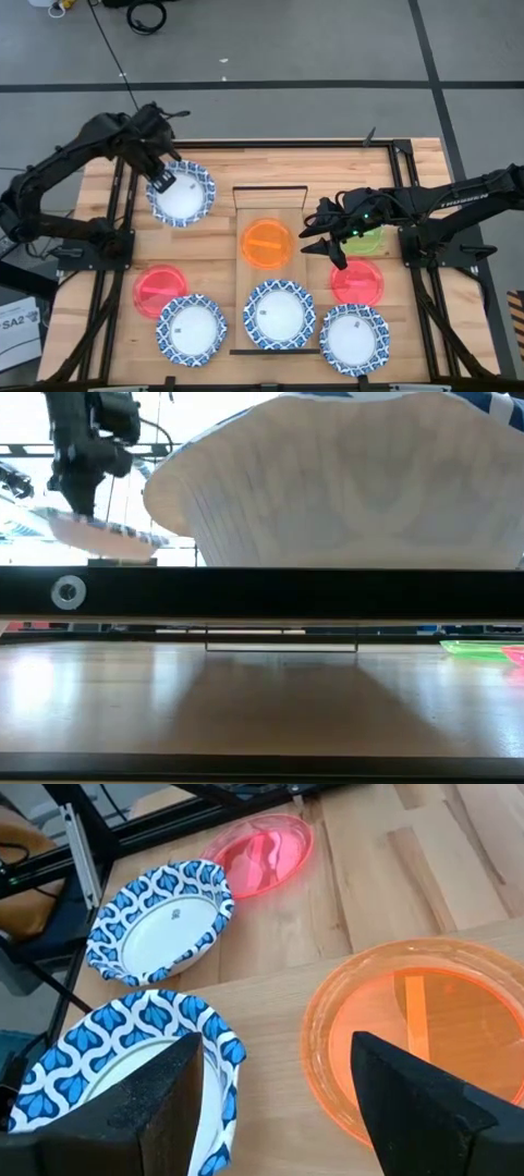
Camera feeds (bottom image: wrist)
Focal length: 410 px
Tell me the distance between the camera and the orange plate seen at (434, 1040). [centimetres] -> 26.8 cm.
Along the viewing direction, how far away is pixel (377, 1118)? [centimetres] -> 9.2 cm.
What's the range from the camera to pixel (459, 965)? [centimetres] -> 28.5 cm.
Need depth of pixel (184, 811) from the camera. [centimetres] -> 63.9 cm.
